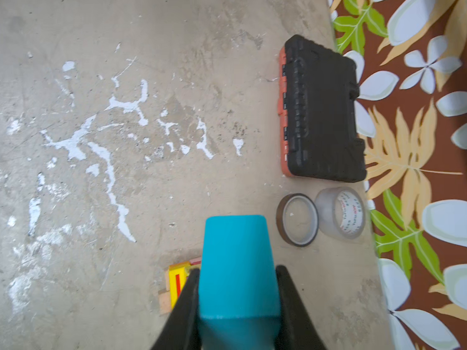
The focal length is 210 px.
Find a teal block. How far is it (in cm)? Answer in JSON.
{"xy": [239, 295], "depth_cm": 7.7}
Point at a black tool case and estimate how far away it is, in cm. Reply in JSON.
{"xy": [322, 153], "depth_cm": 39.2}
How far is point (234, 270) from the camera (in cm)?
8.3
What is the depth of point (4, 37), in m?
0.272
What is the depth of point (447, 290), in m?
0.410
